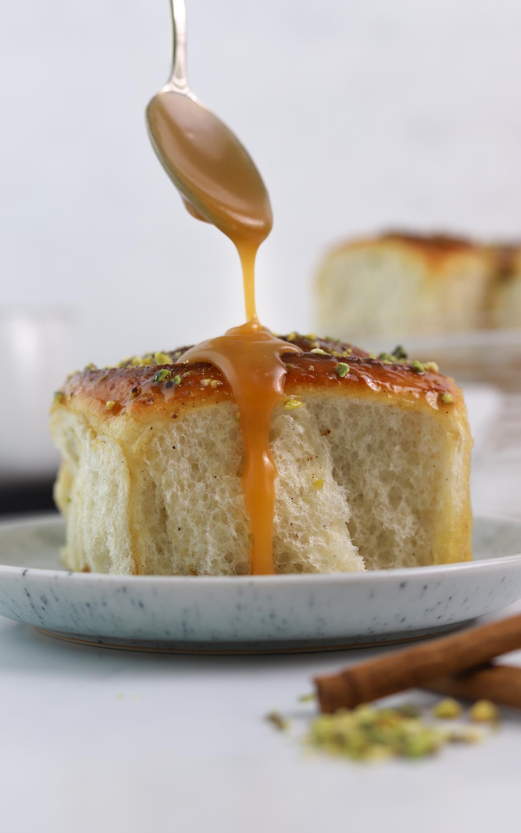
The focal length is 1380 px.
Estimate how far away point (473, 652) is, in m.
0.26
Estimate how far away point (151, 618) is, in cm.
28.0
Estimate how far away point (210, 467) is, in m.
0.32
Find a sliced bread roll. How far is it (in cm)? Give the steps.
Position in the image: (321, 450)
Edge pixels: (61, 470), (467, 463)
Span in pixels = sqrt((467 - 61)^2 + (470 - 463)^2) = 406 px
Real span: about 9.5 cm
Distance = focal length * real span / span in pixels = 1380 * 9.5 / 406 = 32.3 cm
